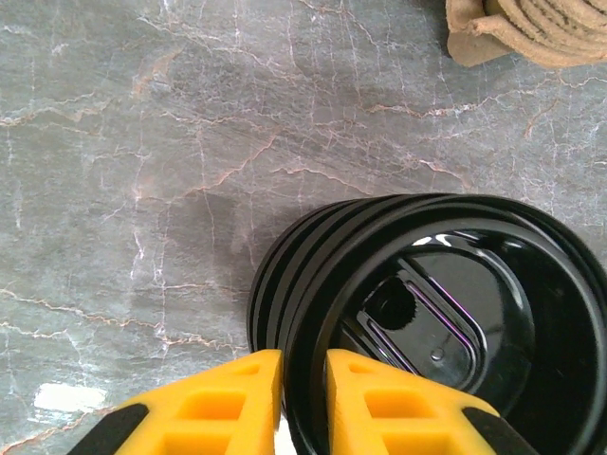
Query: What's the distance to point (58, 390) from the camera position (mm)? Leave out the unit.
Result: 136
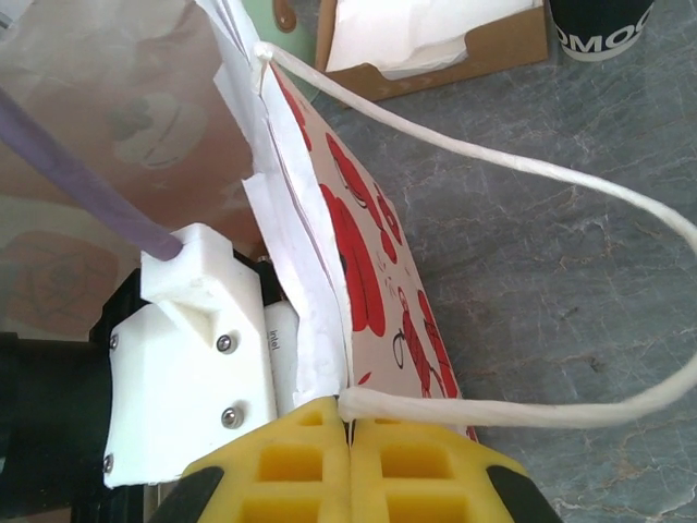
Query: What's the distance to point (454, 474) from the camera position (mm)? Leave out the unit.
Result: 63
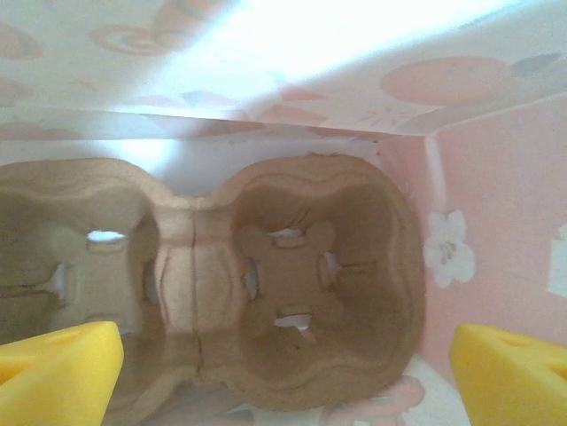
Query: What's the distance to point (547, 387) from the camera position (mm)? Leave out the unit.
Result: 62
